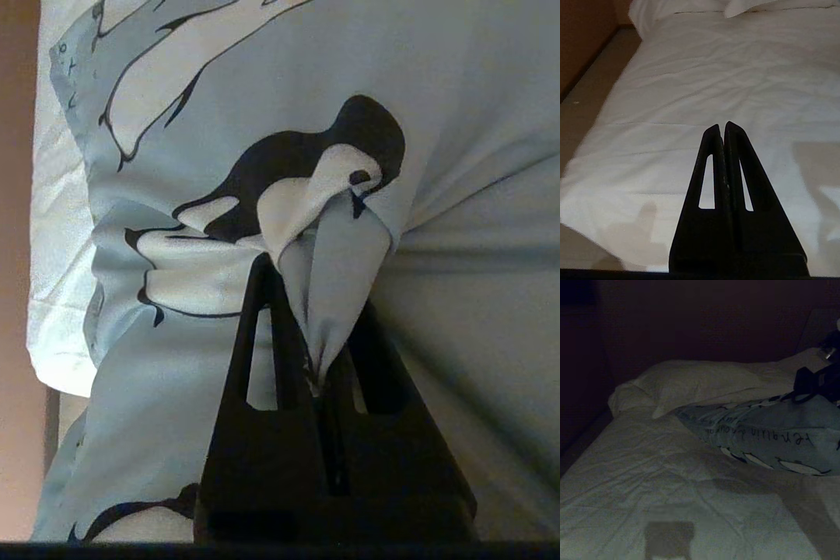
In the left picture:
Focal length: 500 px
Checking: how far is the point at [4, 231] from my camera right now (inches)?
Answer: 61.1 in.
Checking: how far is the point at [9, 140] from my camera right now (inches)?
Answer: 60.9 in.
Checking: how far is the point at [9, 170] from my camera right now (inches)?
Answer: 61.1 in.
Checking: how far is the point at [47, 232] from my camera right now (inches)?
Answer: 31.8 in.
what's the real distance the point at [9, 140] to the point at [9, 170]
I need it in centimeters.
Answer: 9.2 cm.
